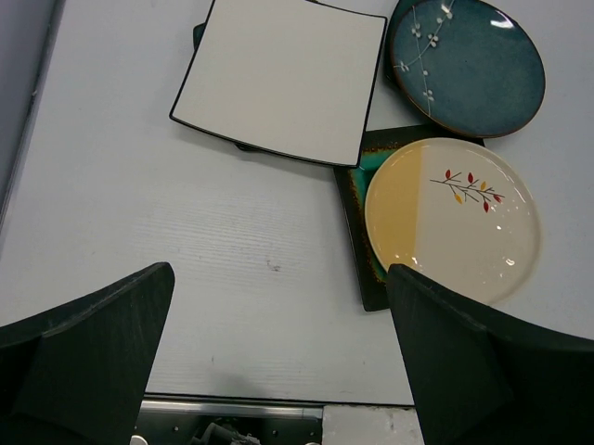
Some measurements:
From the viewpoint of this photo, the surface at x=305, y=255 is 16.3 inches away.
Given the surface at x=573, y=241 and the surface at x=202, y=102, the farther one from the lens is the surface at x=573, y=241.
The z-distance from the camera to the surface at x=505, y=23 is 19.0 inches.
